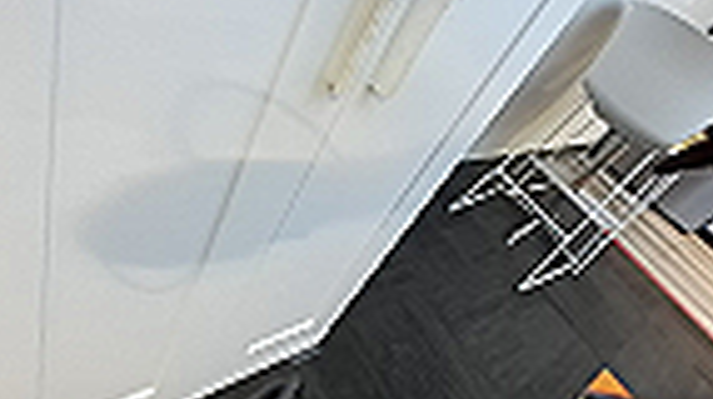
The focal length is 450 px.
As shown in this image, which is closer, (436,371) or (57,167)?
(57,167)

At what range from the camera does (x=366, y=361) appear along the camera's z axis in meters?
1.33

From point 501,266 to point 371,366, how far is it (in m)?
0.88

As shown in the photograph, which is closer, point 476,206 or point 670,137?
point 670,137

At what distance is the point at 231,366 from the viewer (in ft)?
3.43

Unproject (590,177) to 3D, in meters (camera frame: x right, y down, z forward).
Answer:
(1.064, -0.101, 2.021)

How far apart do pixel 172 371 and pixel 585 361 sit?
1563 mm

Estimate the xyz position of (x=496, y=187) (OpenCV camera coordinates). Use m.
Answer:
(0.760, -0.067, 2.431)

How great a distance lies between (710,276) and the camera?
276.7 centimetres

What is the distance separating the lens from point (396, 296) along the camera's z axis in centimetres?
156.5

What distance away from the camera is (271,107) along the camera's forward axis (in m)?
0.49

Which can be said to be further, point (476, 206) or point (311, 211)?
point (476, 206)

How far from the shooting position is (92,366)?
0.68 meters

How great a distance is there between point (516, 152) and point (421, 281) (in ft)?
4.40

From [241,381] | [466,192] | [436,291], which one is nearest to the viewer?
[241,381]

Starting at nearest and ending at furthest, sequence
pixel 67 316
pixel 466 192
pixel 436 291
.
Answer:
pixel 67 316
pixel 436 291
pixel 466 192

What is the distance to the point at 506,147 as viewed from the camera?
2.52 metres

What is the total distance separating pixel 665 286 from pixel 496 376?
61.34 inches

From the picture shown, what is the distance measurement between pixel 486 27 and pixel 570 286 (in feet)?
5.88

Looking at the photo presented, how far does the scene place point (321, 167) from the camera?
629 millimetres

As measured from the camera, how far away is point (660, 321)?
85.14 inches

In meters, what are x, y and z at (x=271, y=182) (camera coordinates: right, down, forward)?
(-0.112, -0.023, 0.591)

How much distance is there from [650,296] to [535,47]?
2145 millimetres
